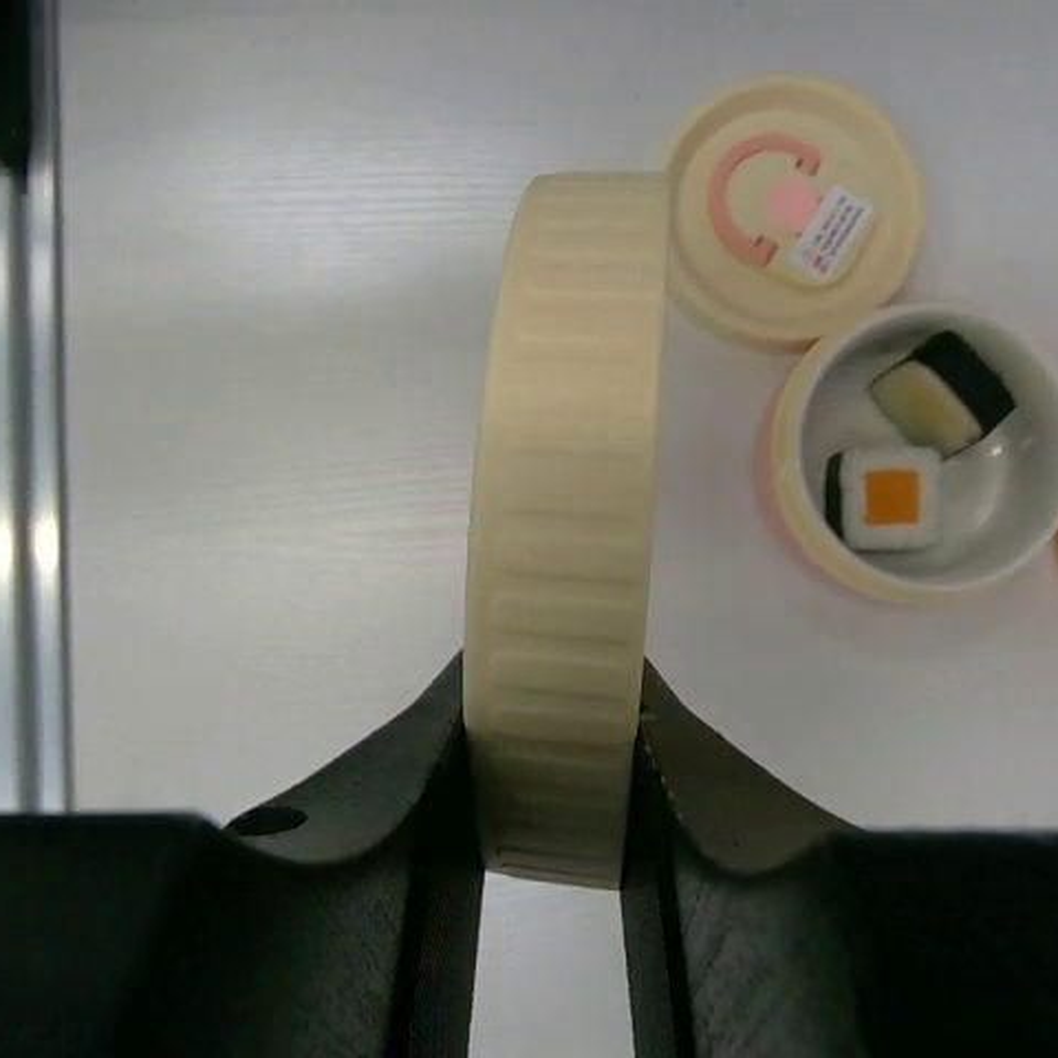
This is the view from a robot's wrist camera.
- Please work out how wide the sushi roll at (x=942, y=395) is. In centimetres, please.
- 4 cm
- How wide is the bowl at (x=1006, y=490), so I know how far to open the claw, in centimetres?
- 11 cm
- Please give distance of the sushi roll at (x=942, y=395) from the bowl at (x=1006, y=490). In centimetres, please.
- 6 cm
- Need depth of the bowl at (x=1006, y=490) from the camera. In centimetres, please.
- 35 cm
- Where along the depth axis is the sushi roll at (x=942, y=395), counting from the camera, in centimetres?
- 32 cm
